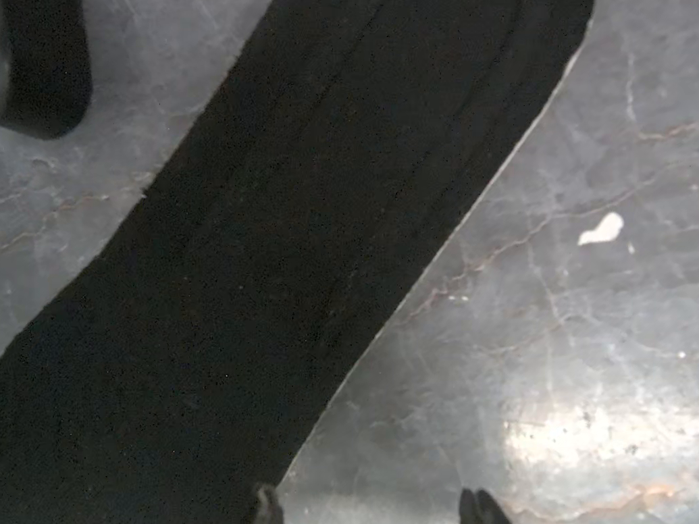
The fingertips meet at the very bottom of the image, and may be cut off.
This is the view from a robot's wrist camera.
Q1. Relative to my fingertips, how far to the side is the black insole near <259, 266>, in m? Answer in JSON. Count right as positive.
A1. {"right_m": -0.030}

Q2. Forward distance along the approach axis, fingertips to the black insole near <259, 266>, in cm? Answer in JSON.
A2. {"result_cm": 4.6}

